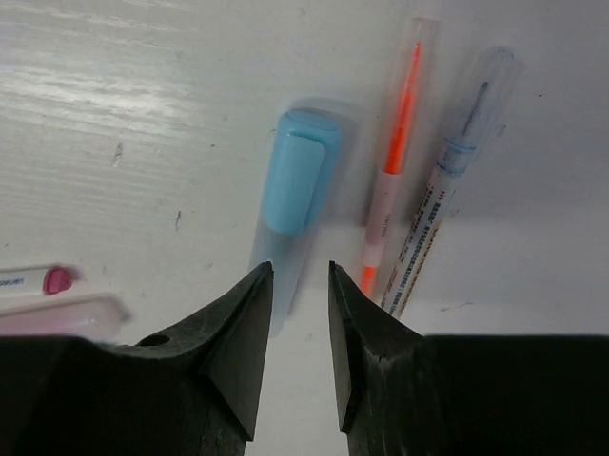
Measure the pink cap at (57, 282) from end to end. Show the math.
Actual size ≈ 1.2 cm
Edge pixels: (57, 267), (57, 293)
Size in pixels = 293 − 267 = 26 px
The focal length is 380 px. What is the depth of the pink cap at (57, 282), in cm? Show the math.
Distance from the camera = focal length × actual size ÷ size in pixels = 380 × 1.2 ÷ 26 = 17.5 cm
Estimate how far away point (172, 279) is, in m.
0.186
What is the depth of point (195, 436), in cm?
6.5
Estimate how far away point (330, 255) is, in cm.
17.7
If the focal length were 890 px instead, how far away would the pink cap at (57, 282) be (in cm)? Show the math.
Distance from the camera = focal length × actual size ÷ size in pixels = 890 × 1.2 ÷ 26 = 41.1 cm
